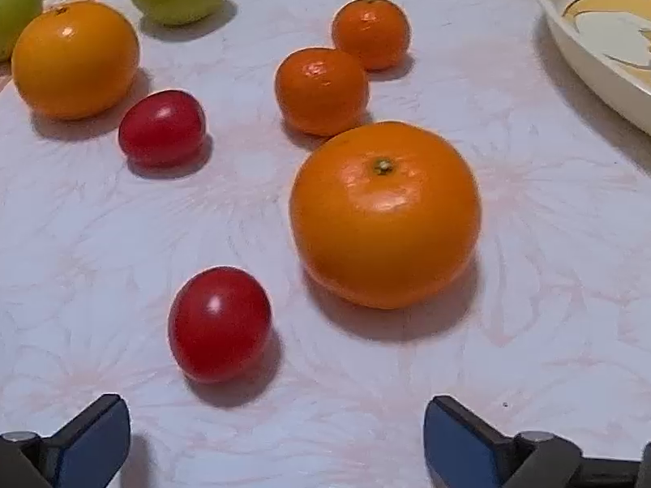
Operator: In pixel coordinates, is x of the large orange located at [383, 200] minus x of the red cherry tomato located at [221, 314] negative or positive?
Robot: Positive
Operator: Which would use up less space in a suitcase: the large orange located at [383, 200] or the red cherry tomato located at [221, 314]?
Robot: The red cherry tomato
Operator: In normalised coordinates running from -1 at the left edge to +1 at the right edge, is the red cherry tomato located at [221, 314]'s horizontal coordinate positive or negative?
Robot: Negative
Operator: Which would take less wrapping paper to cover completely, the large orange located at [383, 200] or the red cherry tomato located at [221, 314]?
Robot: The red cherry tomato
